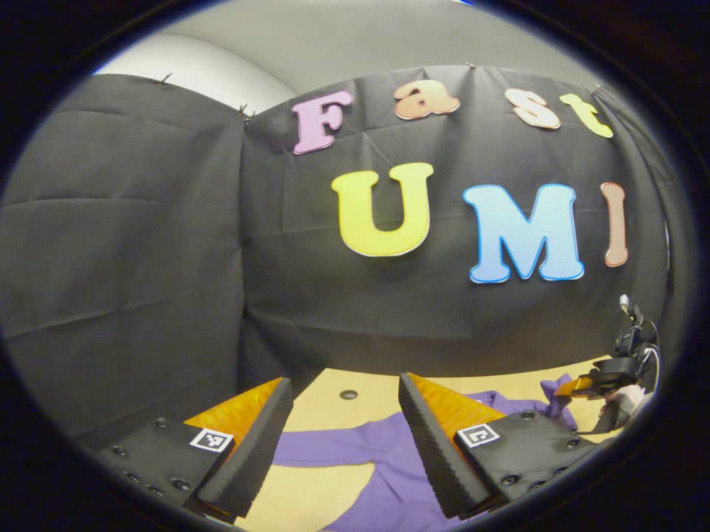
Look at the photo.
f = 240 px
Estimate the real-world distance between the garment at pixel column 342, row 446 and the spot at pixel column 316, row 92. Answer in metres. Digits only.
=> 1.733
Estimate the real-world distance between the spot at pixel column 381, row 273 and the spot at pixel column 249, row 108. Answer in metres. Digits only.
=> 1.620
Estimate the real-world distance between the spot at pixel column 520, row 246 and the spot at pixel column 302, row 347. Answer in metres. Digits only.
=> 0.975
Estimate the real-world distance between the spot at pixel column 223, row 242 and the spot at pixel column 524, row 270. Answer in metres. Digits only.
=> 1.293
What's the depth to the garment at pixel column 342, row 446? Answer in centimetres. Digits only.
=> 42.3
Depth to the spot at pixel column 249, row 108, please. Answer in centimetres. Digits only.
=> 122.5
